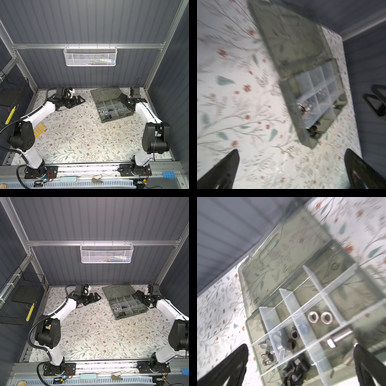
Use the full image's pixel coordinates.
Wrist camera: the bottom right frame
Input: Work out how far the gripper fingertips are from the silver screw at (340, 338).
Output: 14.1 cm
